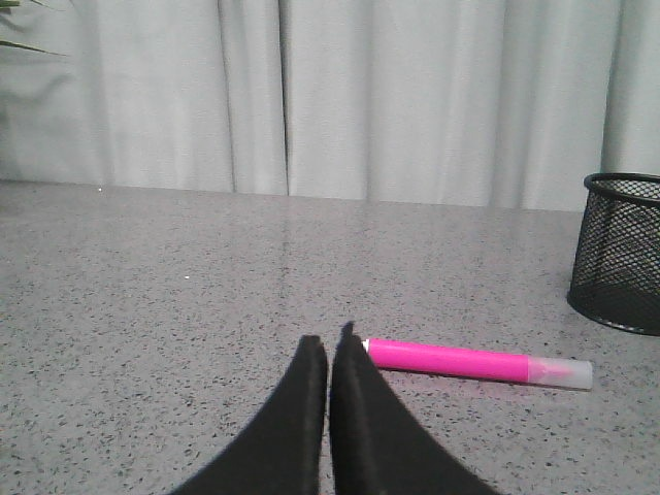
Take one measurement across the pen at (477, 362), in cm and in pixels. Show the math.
True span ≈ 1.5 cm
Endpoints: (476, 378), (479, 351)
Span in the image = √((479 − 476)² + (378 − 351)²) = 27 px
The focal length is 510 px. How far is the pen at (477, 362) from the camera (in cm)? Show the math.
Distance from the camera = focal length × true span / span in the image = 510 × 1.5 / 27 = 28.3 cm
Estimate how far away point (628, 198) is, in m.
0.34
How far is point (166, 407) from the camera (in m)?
0.27
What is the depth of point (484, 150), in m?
0.64
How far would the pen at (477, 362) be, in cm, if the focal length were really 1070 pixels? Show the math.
Distance from the camera = focal length × true span / span in the image = 1070 × 1.5 / 27 = 59.4 cm
